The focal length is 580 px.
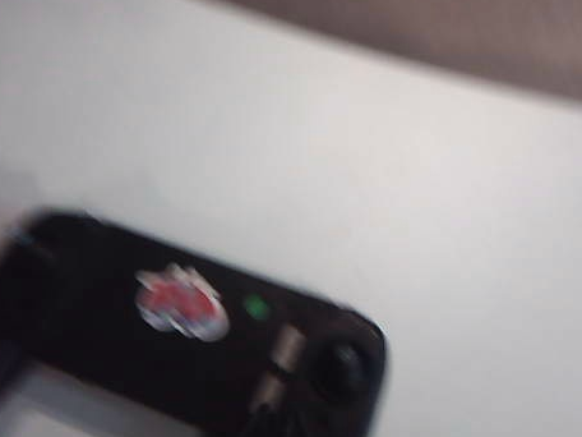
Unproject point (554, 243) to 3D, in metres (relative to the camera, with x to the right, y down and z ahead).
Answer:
(0.154, 0.015, 0.331)

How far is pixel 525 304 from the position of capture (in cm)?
31.9

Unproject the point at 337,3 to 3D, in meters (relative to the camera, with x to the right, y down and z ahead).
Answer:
(0.117, -0.540, 1.444)

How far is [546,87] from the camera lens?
1275 millimetres

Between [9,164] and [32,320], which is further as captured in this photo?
[9,164]

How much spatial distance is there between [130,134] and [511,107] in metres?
0.251

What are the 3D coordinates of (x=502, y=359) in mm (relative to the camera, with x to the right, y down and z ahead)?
(114, 76, 309)

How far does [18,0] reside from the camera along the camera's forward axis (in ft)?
1.466

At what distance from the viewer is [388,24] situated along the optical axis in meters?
1.400

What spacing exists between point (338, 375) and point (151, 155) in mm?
195

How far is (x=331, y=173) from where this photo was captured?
366 millimetres

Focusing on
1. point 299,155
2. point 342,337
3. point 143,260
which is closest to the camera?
point 342,337

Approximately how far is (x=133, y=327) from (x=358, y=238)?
0.441 feet

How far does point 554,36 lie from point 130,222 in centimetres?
127.6

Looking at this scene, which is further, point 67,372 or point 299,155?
point 299,155

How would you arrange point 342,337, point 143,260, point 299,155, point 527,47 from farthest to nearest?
point 527,47, point 299,155, point 143,260, point 342,337

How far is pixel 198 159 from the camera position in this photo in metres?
0.380

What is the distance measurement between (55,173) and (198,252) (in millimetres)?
112

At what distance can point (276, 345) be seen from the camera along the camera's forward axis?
0.973 ft

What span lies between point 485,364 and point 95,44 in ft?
1.108

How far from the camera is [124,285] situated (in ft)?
1.042

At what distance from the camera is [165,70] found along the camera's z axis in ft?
1.342

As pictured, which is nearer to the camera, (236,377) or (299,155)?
(236,377)
